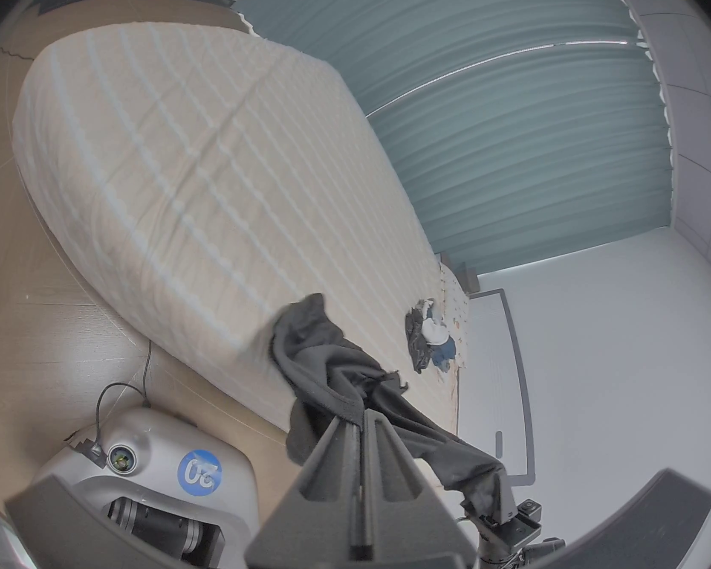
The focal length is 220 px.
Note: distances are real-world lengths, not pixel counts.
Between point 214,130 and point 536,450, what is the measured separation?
65.75 inches

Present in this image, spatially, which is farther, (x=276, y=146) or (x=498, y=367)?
(x=498, y=367)

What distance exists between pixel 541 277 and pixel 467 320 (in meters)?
0.797

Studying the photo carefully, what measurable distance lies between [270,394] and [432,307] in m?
0.833

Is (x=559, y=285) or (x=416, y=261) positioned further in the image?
(x=559, y=285)

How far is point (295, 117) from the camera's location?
555 mm

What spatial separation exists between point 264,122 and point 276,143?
64 mm

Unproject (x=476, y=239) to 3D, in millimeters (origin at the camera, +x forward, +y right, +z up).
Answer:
(1826, 1082, 413)

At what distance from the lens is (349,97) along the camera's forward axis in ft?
3.501

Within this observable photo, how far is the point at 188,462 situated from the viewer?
274 millimetres

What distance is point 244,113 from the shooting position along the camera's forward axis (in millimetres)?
393

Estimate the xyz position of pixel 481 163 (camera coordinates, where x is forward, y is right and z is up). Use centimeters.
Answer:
(141.9, 94.2, 92.6)

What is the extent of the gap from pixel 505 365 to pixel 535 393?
0.269 m

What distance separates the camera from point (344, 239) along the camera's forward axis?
24.18 inches

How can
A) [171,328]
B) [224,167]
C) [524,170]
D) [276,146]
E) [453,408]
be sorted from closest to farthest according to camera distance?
[171,328] → [224,167] → [276,146] → [453,408] → [524,170]

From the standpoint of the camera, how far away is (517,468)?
28.20 inches

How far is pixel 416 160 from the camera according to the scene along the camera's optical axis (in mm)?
1567

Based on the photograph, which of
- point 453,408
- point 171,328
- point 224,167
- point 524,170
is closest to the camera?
point 171,328

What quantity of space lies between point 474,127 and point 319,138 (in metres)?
1.326

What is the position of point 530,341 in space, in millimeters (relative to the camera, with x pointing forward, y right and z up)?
(1218, 1190, -368)

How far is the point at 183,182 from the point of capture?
268mm

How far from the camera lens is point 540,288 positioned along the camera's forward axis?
147.8 centimetres

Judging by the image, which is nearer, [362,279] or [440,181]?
[362,279]
